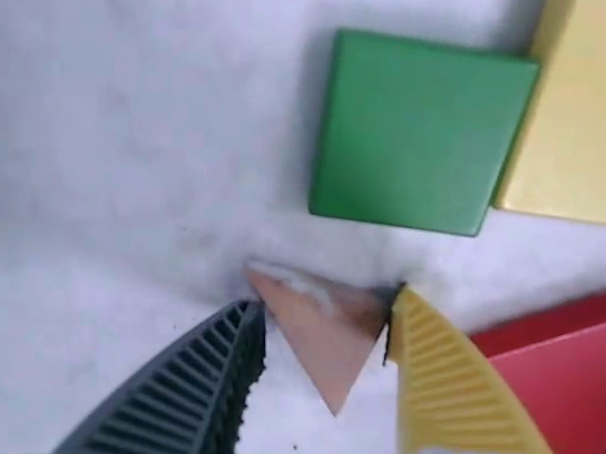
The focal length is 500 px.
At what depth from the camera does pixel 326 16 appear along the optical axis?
99 millimetres

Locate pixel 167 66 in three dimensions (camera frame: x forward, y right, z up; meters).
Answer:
(0.101, -0.027, 0.033)

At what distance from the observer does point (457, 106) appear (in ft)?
0.329

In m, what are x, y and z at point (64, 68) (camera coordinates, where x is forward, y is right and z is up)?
(0.100, -0.048, 0.032)

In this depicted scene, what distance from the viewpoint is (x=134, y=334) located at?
129mm

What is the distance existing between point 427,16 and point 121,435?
0.095 meters

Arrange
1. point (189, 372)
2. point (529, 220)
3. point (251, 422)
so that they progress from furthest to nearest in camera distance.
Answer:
point (251, 422), point (529, 220), point (189, 372)

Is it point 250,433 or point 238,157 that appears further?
point 250,433

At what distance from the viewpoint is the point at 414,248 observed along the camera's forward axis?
12.1 cm

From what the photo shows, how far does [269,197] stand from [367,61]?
0.120 ft

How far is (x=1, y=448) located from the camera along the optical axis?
0.481 feet

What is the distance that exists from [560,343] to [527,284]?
0.017 meters

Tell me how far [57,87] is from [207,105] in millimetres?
30

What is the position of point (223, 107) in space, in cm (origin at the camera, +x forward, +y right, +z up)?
(10.5, -1.7, 2.5)

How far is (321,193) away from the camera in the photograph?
0.108 metres

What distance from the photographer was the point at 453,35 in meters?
0.101

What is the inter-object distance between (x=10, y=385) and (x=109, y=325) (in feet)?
0.118

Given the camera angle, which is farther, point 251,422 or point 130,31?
point 251,422

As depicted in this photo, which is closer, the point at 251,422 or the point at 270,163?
the point at 270,163

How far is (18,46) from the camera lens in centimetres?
9.8

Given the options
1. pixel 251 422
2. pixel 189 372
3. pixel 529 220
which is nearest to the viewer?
pixel 189 372

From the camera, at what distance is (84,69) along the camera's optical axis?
0.330 ft

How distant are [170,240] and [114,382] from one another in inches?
1.82
